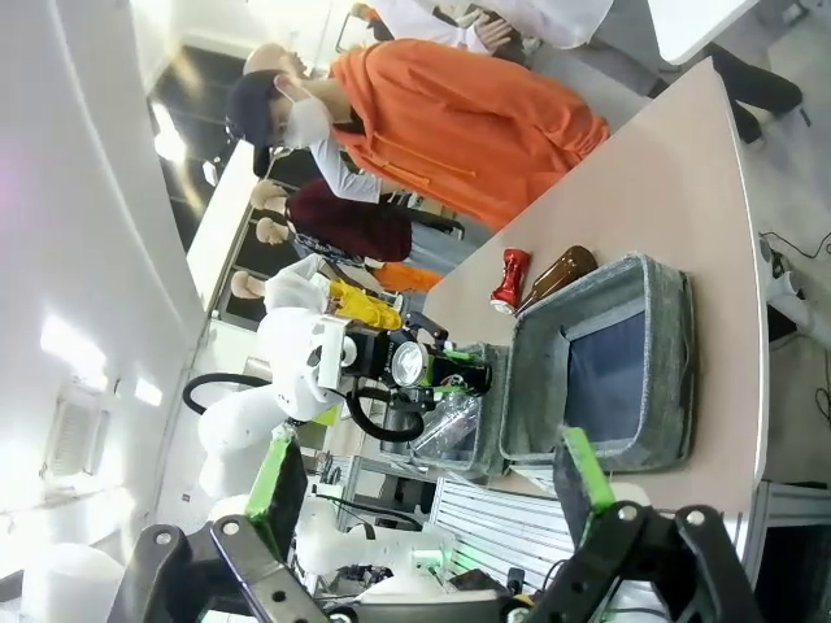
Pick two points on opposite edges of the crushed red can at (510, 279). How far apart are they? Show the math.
Physical size ≈ 12.9 cm
Endpoints: (501, 312), (519, 250)
Apparent size = √((519 - 501)² + (312 - 250)²) = 65 px
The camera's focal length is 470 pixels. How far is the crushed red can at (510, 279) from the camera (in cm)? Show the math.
Distance from the camera = focal length × physical size / apparent size = 470 × 12.9 / 65 = 93.3 cm
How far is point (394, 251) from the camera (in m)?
2.585
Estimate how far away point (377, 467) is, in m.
2.755
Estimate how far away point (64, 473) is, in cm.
252.6
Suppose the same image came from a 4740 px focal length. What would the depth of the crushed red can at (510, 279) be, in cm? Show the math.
Distance from the camera = focal length × physical size / apparent size = 4740 × 12.9 / 65 = 940.7 cm
